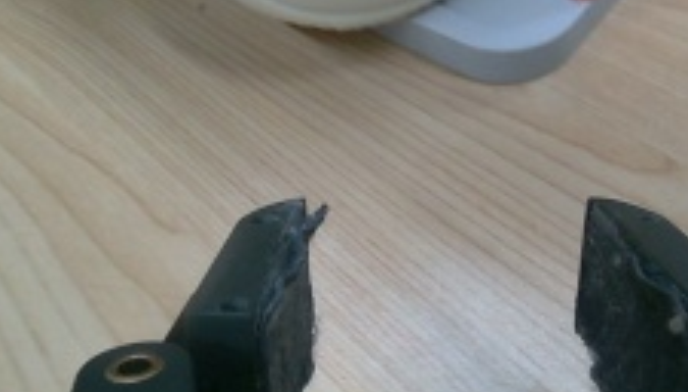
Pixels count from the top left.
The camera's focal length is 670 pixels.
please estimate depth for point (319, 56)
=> 8.0 inches
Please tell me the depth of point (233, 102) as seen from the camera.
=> 7.9 inches
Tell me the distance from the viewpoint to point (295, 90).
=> 7.8 inches
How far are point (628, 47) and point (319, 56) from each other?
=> 3.5 inches
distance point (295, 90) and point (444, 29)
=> 1.9 inches
